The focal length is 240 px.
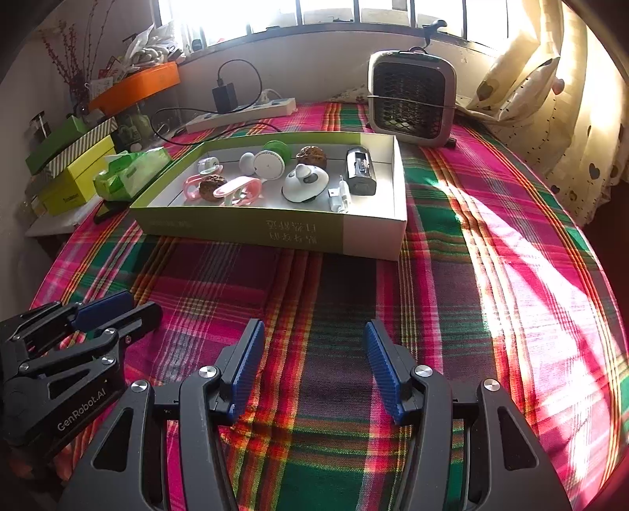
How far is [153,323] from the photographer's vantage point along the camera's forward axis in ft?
0.44

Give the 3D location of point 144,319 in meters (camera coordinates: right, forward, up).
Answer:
(-0.108, 0.125, -0.036)

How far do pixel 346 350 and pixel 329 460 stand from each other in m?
0.06

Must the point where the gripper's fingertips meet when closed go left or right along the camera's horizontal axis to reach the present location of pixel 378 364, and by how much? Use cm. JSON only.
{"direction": "right", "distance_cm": 2.6}

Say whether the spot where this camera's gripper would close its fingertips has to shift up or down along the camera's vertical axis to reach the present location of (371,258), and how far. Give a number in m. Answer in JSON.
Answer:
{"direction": "up", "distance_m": 0.040}

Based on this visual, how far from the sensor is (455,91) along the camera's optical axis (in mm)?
203

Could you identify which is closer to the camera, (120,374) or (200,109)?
(120,374)

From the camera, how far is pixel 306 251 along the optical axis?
0.560ft

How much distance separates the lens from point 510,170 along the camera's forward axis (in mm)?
243

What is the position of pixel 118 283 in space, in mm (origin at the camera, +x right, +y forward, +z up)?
(-181, 171, -18)

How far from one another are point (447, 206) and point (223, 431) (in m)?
0.24

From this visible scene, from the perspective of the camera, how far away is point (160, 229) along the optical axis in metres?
0.19

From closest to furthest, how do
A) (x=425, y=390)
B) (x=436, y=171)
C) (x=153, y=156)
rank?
(x=425, y=390) → (x=436, y=171) → (x=153, y=156)

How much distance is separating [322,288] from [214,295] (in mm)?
73

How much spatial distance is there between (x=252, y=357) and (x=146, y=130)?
2.196 ft

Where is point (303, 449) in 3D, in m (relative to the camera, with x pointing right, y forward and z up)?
(-0.004, 0.090, -0.088)

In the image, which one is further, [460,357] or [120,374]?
[460,357]

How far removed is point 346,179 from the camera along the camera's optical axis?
0.20 m

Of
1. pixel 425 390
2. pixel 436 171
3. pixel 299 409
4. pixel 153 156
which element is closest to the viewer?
pixel 425 390

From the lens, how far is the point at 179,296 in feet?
0.51

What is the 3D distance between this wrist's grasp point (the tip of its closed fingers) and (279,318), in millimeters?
23

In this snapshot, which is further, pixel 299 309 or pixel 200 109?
pixel 200 109

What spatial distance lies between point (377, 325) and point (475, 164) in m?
0.29

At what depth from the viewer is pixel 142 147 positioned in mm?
473

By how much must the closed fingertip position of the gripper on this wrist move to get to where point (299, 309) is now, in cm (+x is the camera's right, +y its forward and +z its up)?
(-0.9, 1.2, 0.9)

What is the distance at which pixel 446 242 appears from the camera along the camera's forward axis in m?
0.16

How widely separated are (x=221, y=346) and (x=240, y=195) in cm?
12.8
